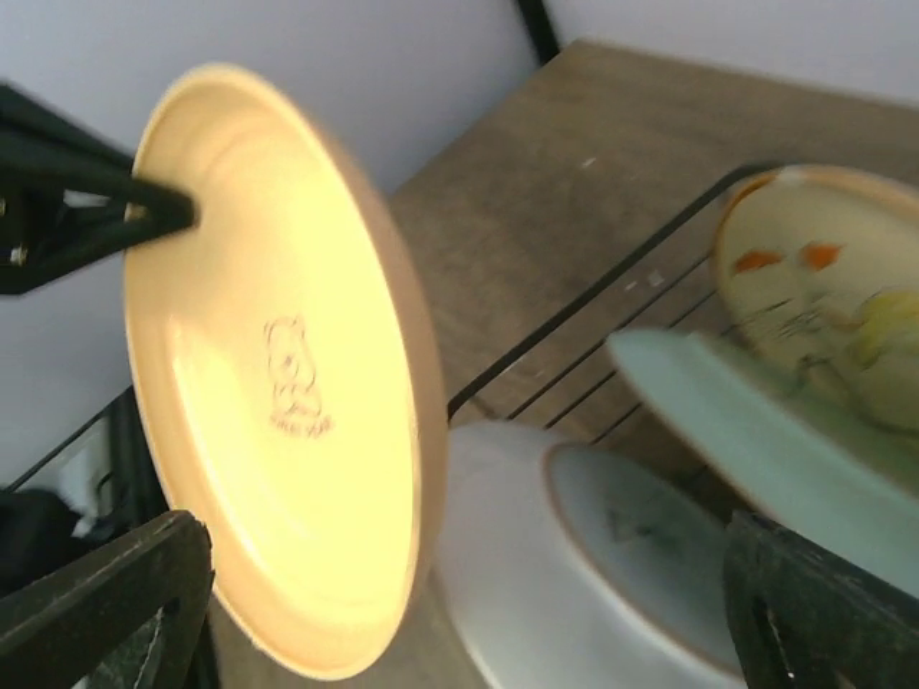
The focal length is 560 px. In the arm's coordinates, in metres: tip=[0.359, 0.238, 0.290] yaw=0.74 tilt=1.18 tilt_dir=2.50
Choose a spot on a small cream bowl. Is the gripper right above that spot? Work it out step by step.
Small cream bowl: pixel (575, 574)
Going straight down, the gripper lands at: (609, 661)
Error right in the picture: about -0.008 m
Error up in the picture: about 0.028 m
Picture right, in the arm's axes = (cos(yaw), sin(yaw)) = (cos(0.74), sin(0.74)) = (0.738, 0.674)
Picture up, in the arm's axes = (-sin(yaw), cos(yaw)) = (-0.674, 0.738)
Move = error right * picture right + error up * picture up = -0.008 * (0.738, 0.674) + 0.028 * (-0.674, 0.738) = (-0.025, 0.015) m
Goal = tip + move = (0.359, 0.238) + (-0.025, 0.015) = (0.334, 0.253) m
Distance to move = sqrt((-0.025)^2 + 0.015^2) = 0.029 m
Lined up (within 0.02 m)? 0.029 >= 0.02, so no
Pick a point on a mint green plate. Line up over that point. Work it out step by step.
Mint green plate: pixel (748, 429)
Going straight down, the gripper lands at: (609, 661)
Error right in the picture: about 0.058 m
Error up in the picture: about 0.065 m
Picture right, in the arm's axes = (cos(yaw), sin(yaw)) = (cos(0.74), sin(0.74)) = (0.738, 0.674)
Picture up, in the arm's axes = (-sin(yaw), cos(yaw)) = (-0.674, 0.738)
Move = error right * picture right + error up * picture up = 0.058 * (0.738, 0.674) + 0.065 * (-0.674, 0.738) = (-0.001, 0.087) m
Goal = tip + move = (0.359, 0.238) + (-0.001, 0.087) = (0.358, 0.325) m
Distance to move = sqrt((-0.001)^2 + 0.087^2) = 0.087 m
Lined up already (within 0.02 m)? 0.087 >= 0.02, so no
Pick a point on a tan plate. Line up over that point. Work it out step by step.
Tan plate: pixel (273, 373)
Going straight down, the gripper lands at: (609, 661)
Error right in the picture: about -0.104 m
Error up in the picture: about 0.099 m
Picture right, in the arm's axes = (cos(yaw), sin(yaw)) = (cos(0.74), sin(0.74)) = (0.738, 0.674)
Picture up, in the arm's axes = (-sin(yaw), cos(yaw)) = (-0.674, 0.738)
Move = error right * picture right + error up * picture up = -0.104 * (0.738, 0.674) + 0.099 * (-0.674, 0.738) = (-0.143, 0.003) m
Goal = tip + move = (0.359, 0.238) + (-0.143, 0.003) = (0.216, 0.241) m
Distance to move = sqrt((-0.143)^2 + 0.003^2) = 0.143 m
Lined up already (within 0.02 m)? 0.143 >= 0.02, so no
